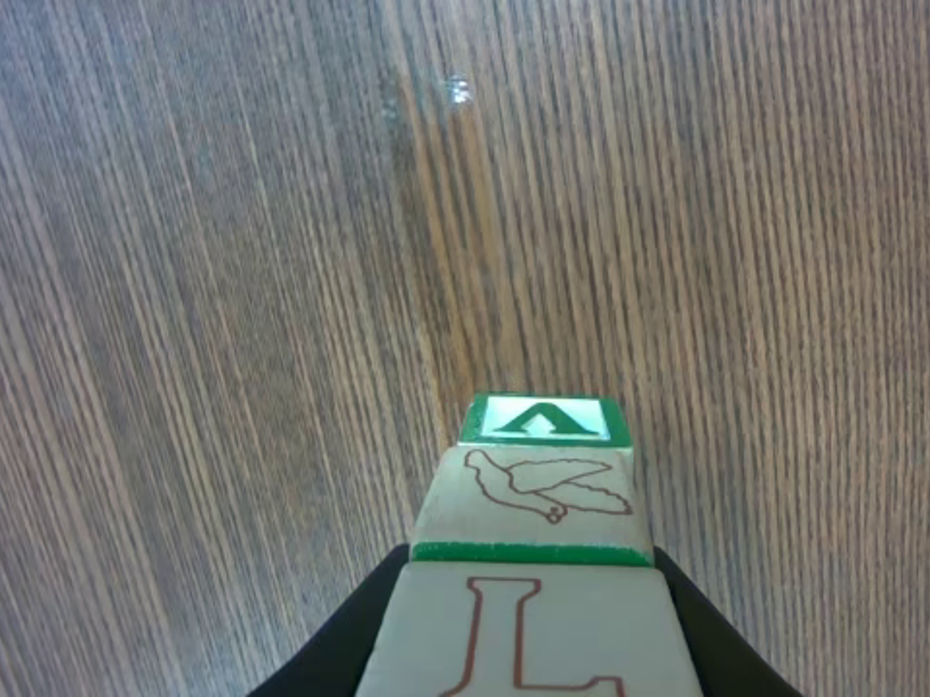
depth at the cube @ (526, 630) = 6.8 cm
